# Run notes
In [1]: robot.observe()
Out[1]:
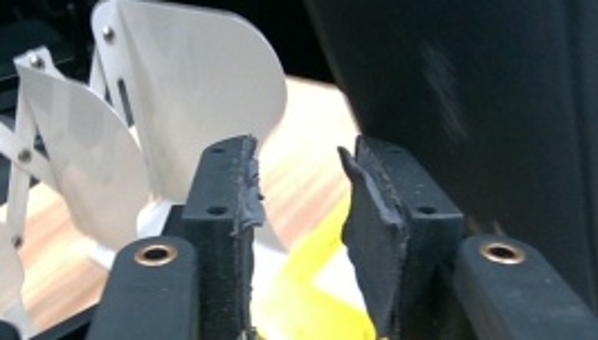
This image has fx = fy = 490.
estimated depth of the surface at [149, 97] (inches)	14
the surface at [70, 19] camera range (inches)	56
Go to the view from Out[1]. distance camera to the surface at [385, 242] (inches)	4
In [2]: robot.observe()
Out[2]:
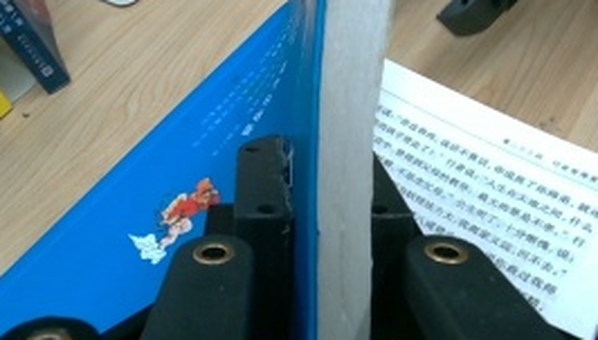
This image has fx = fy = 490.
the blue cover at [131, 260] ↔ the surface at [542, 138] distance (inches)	7
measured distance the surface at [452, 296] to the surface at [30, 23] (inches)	10
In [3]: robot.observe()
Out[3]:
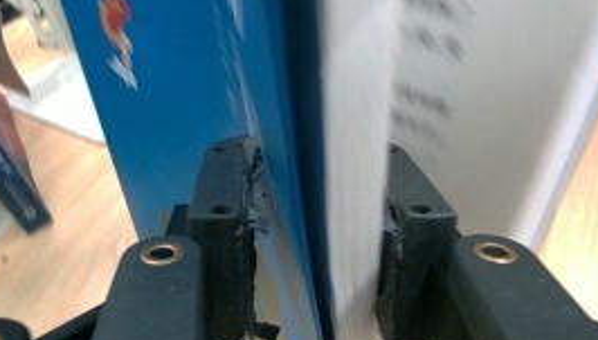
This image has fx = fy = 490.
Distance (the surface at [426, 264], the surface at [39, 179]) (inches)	12
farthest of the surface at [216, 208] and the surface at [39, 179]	surface at [39, 179]
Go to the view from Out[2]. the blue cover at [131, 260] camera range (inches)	8
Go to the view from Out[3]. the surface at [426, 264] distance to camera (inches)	3
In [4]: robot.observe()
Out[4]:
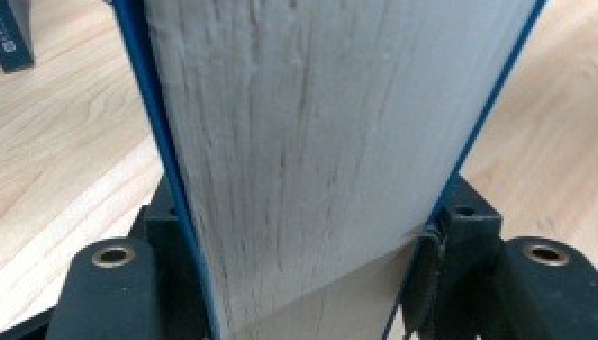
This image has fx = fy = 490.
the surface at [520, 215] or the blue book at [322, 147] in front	blue book at [322, 147]
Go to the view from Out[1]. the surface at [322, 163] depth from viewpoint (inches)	18
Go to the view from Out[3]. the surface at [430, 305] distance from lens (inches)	3
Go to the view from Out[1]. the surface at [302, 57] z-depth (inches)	51
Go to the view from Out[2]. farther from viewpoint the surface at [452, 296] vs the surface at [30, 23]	surface at [30, 23]
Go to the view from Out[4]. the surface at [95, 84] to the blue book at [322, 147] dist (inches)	8
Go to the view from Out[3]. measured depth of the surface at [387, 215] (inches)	3
